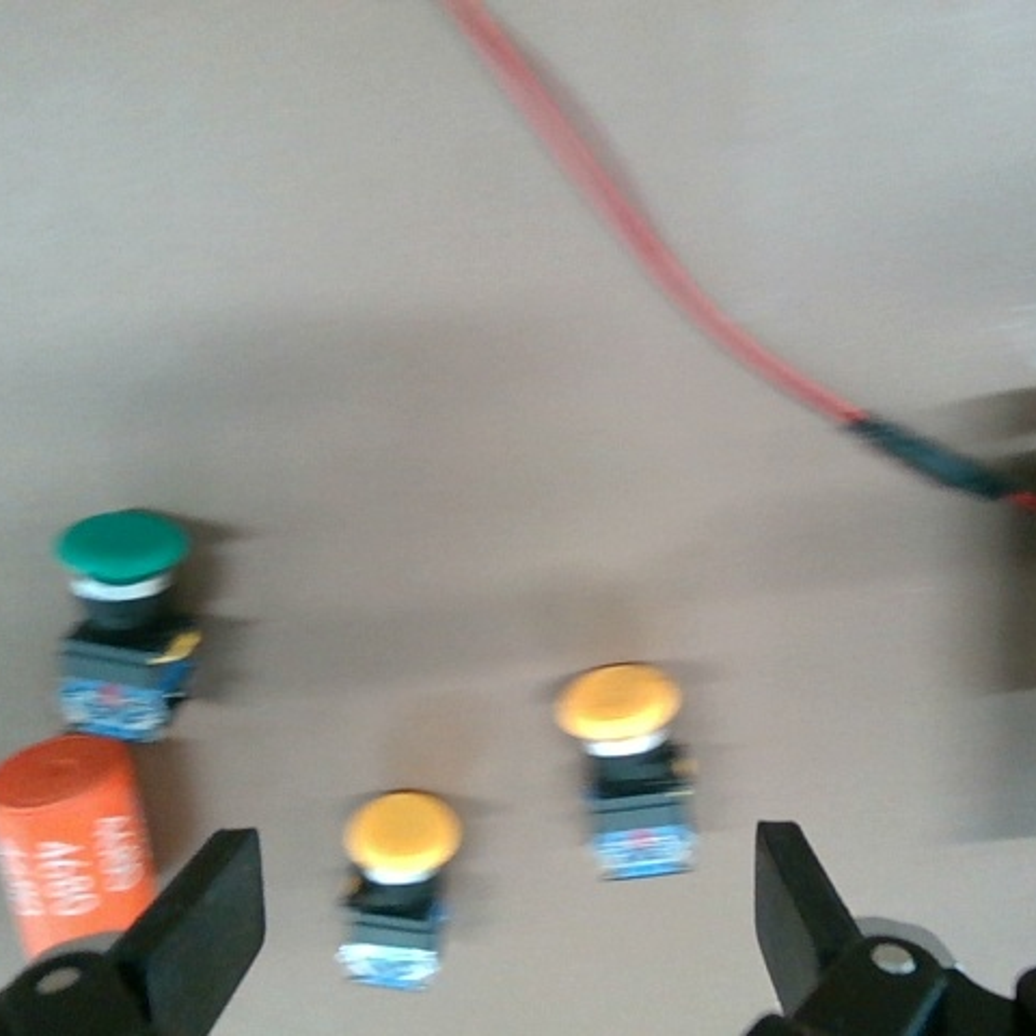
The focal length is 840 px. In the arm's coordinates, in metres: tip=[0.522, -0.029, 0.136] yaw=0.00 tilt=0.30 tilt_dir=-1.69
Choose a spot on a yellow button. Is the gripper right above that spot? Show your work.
Yellow button: at (614, 702)
Spot straight below the gripper: (550, 550)
Offset right in the picture: about 0.022 m
Offset up in the picture: about -0.050 m
Picture right, in the arm's axes = (cos(yaw), sin(yaw)) = (cos(0.00), sin(0.00)) = (1.000, 0.000)
Picture up, in the arm's axes = (-sin(yaw), cos(yaw)) = (0.000, 1.000)
Move = offset right * picture right + offset up * picture up = 0.022 * (1.000, 0.000) + (-0.050) * (0.000, 1.000) = (0.022, -0.050) m
Target = tip + move = (0.522, -0.029) + (0.022, -0.050) = (0.544, -0.079) m
Distance to move = sqrt(0.022^2 + (-0.050)^2) = 0.055 m
Lined up (within 0.02 m)? 0.055 >= 0.02, so no
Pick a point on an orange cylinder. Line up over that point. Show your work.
Orange cylinder: at (63, 808)
Spot straight below the gripper: (550, 550)
Offset right in the picture: about -0.176 m
Offset up in the picture: about -0.084 m
Picture right, in the arm's axes = (cos(yaw), sin(yaw)) = (cos(0.00), sin(0.00)) = (1.000, 0.000)
Picture up, in the arm's axes = (-sin(yaw), cos(yaw)) = (0.000, 1.000)
Move = offset right * picture right + offset up * picture up = -0.176 * (1.000, 0.000) + (-0.084) * (0.000, 1.000) = (-0.176, -0.084) m
Target = tip + move = (0.522, -0.029) + (-0.176, -0.084) = (0.346, -0.113) m
Distance to move = sqrt((-0.176)^2 + (-0.084)^2) = 0.195 m
Lined up before the move (within 0.02 m)? 0.195 >= 0.02, so no
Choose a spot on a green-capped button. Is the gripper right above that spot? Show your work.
Green-capped button: at (119, 549)
Spot straight below the gripper: (550, 550)
Offset right in the picture: about -0.142 m
Offset up in the picture: about 0.011 m
Picture right, in the arm's axes = (cos(yaw), sin(yaw)) = (cos(0.00), sin(0.00)) = (1.000, 0.000)
Picture up, in the arm's axes = (-sin(yaw), cos(yaw)) = (0.000, 1.000)
Move = offset right * picture right + offset up * picture up = -0.142 * (1.000, 0.000) + 0.011 * (0.000, 1.000) = (-0.142, 0.011) m
Target = tip + move = (0.522, -0.029) + (-0.142, 0.011) = (0.380, -0.018) m
Distance to move = sqrt((-0.142)^2 + 0.011^2) = 0.142 m
Lined up (within 0.02 m)? 0.142 >= 0.02, so no
